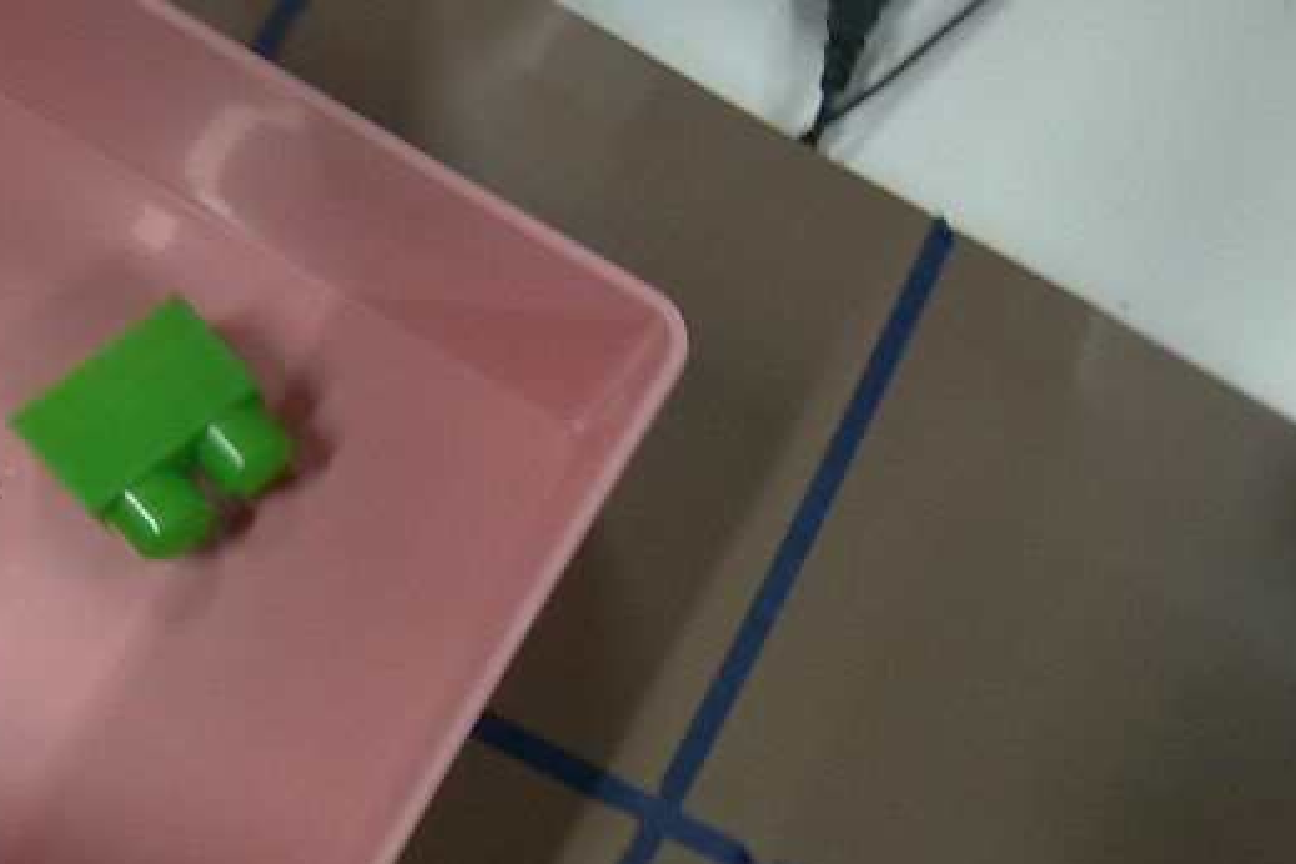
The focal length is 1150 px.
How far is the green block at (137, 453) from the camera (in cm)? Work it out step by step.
Actual size ≈ 6.1 cm
Endpoints: (80, 501), (244, 366)
Size in pixels = sqrt((244 - 80)^2 + (501 - 366)^2) = 212 px
Depth = focal length * actual size / size in pixels = 1150 * 6.1 / 212 = 33.1 cm
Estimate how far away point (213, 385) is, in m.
0.34
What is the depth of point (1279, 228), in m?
0.50
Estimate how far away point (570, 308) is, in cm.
31.2
